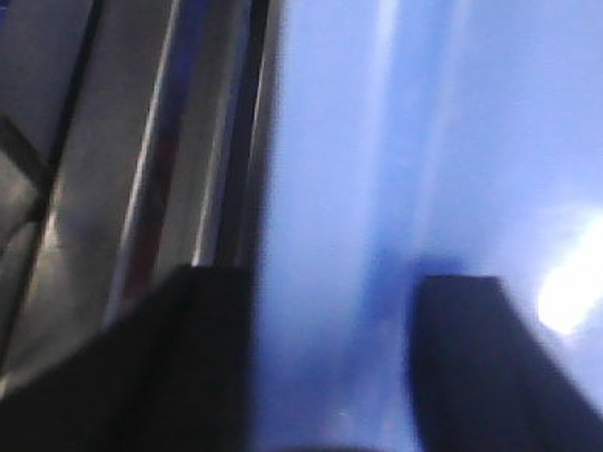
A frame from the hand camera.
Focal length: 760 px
**How far is the steel rail @ (85, 133) from the tray @ (548, 56)? (Unit: cm)**
Approx. 15.1 cm.

**How far is the spot at pixel (421, 327) from the spot at pixel (474, 309)? (Unit: cm)**
Approx. 0.8 cm.

**How far is the spot at pixel (261, 441) from the spot at pixel (520, 255)? (Unit: cm)**
Approx. 7.4 cm.

